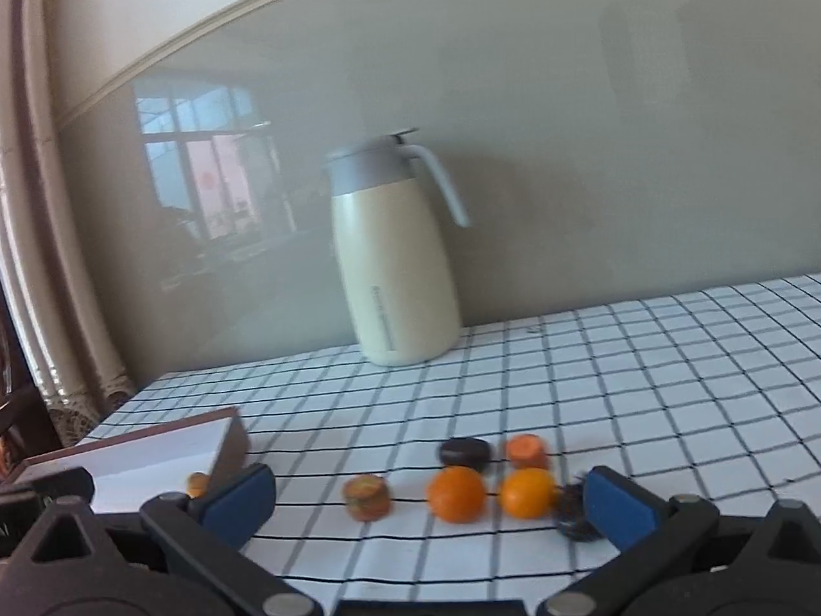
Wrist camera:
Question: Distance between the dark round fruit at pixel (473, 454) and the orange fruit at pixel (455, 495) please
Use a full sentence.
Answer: The distance of the dark round fruit at pixel (473, 454) from the orange fruit at pixel (455, 495) is about 5.1 centimeters.

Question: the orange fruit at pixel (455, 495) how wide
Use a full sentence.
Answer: The breadth of the orange fruit at pixel (455, 495) is about 3.9 centimeters.

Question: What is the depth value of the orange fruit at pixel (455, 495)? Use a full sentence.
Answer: The depth at the orange fruit at pixel (455, 495) is 29.4 centimeters.

